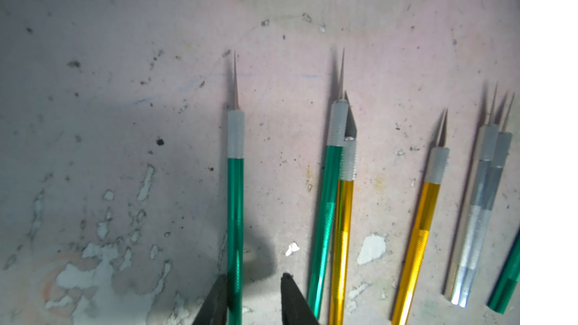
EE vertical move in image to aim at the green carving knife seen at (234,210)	up
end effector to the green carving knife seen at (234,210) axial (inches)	0.3
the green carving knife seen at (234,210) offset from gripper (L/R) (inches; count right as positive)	-0.4
